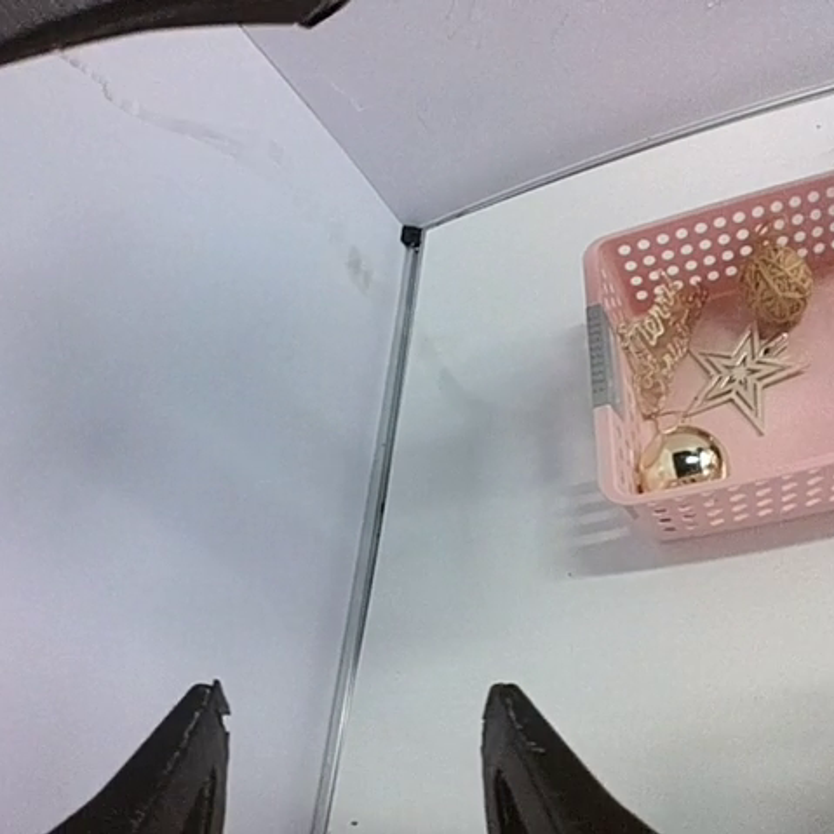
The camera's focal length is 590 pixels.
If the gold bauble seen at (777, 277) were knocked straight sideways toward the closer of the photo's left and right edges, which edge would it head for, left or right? right
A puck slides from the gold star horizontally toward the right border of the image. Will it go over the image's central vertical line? no
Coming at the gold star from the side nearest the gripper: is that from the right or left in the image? left
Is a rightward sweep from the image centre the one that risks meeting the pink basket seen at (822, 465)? yes
